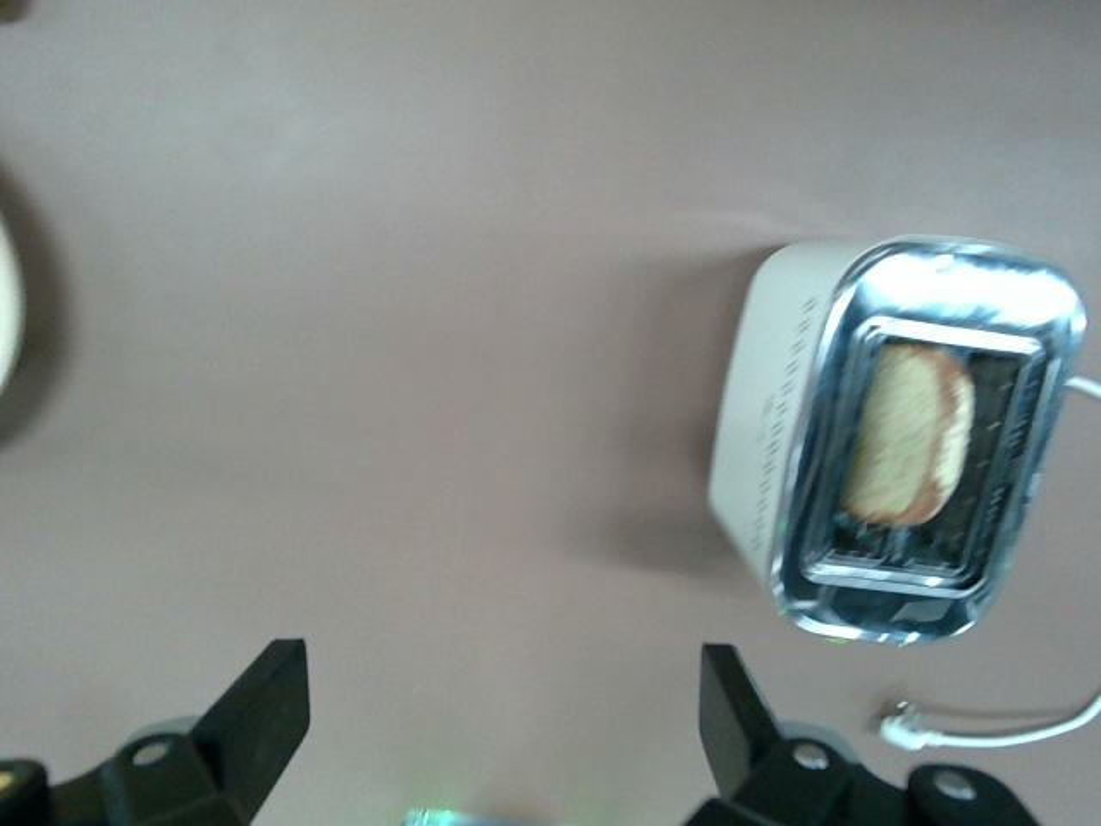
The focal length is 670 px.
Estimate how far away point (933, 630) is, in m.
0.426
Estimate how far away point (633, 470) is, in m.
0.579
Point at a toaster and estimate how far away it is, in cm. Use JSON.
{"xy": [828, 305], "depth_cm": 37.9}
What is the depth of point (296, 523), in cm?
58.4
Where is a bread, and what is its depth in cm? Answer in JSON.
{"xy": [919, 405], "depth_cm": 38.3}
